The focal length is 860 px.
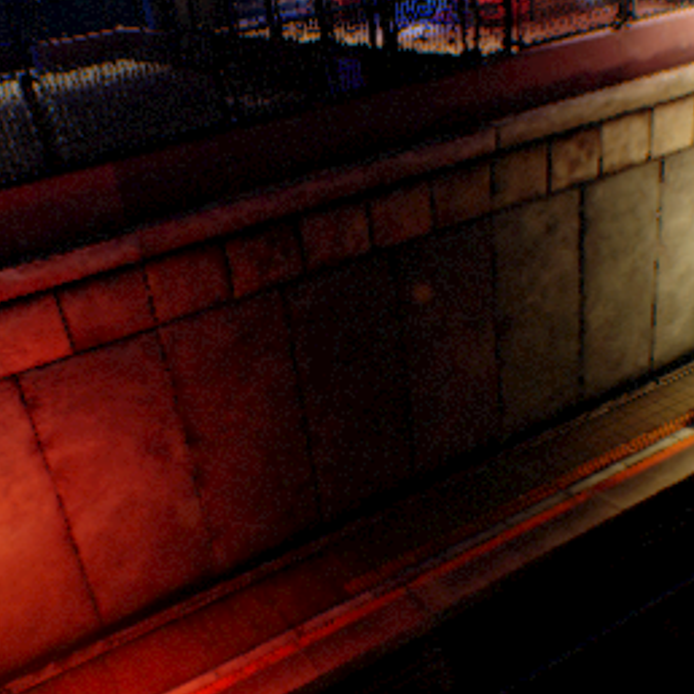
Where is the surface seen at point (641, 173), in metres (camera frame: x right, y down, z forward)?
(5.43, -3.15, 16.26)

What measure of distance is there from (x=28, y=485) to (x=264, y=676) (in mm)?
4411

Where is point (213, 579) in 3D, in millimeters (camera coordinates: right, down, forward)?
(-2239, 3933, 14177)

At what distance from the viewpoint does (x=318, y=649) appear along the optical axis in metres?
12.8

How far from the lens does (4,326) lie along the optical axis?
11.0 metres

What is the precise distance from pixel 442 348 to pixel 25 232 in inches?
286

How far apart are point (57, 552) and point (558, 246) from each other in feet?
32.8

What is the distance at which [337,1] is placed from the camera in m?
30.4

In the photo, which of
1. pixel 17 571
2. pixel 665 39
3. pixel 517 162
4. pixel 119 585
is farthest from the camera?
pixel 665 39

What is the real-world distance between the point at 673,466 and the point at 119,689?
10330 millimetres

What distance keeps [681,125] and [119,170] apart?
1057 cm

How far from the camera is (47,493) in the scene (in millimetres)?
12140

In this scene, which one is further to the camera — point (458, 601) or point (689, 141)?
point (689, 141)

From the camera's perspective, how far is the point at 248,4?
45.8m

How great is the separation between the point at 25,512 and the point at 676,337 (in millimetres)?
13421

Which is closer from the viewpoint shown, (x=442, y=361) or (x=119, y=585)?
(x=119, y=585)

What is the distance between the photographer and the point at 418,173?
44.0ft

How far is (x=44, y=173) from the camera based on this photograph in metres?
11.2

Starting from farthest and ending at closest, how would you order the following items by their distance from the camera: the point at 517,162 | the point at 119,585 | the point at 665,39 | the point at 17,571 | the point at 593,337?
the point at 593,337, the point at 665,39, the point at 517,162, the point at 119,585, the point at 17,571

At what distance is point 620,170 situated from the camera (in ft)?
52.3

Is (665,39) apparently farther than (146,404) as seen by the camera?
Yes

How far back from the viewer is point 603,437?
1690cm

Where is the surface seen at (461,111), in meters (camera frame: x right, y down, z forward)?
(1.80, -3.69, 13.92)
